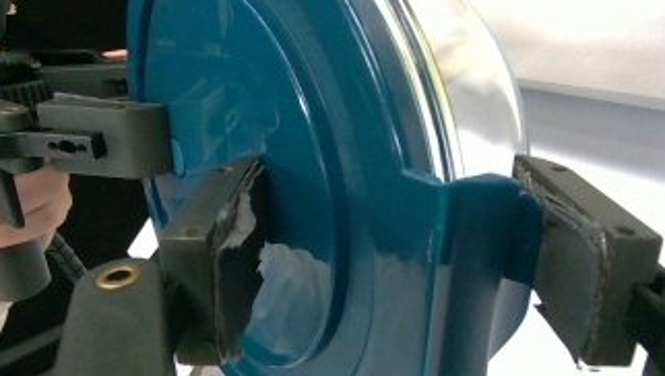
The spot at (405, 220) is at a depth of 6.8 cm.
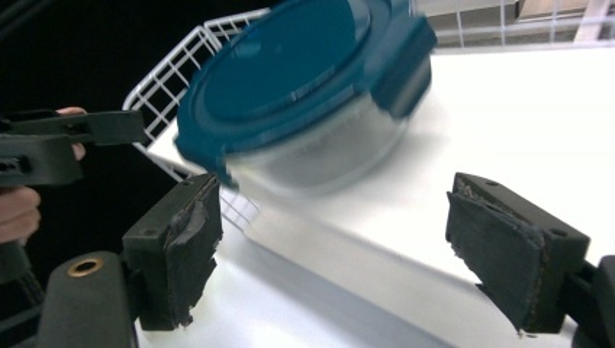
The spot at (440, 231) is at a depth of 15.6 cm.
